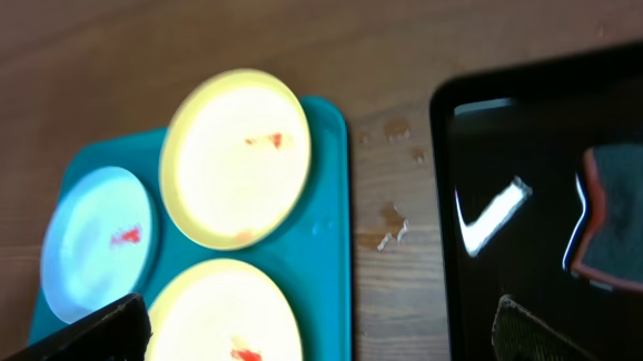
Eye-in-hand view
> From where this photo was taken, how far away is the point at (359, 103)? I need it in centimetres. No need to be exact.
36 cm from the camera.
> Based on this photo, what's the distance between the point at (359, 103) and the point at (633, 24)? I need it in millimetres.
Best guess: 225 mm.
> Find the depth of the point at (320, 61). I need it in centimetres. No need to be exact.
The camera is 39 cm from the point at (320, 61).
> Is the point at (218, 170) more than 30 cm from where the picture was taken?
Yes.
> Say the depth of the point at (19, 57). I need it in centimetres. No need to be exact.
Depth: 68 cm.
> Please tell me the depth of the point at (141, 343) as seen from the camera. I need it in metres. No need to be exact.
Looks like 0.09 m.
